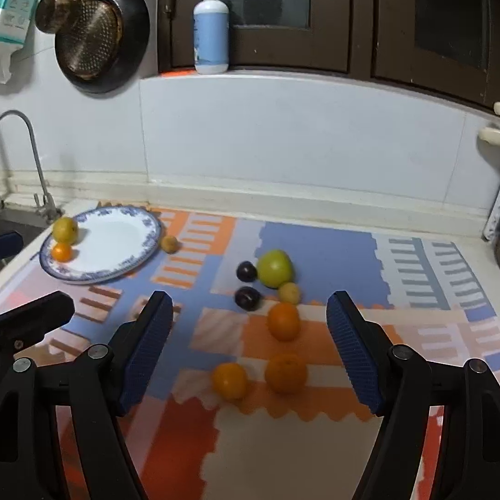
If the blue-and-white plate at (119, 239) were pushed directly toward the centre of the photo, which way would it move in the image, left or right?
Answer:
right
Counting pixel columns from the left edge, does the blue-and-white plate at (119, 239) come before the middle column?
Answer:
yes
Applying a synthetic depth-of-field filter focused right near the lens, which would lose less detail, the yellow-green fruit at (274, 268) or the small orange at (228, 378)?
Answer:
the small orange
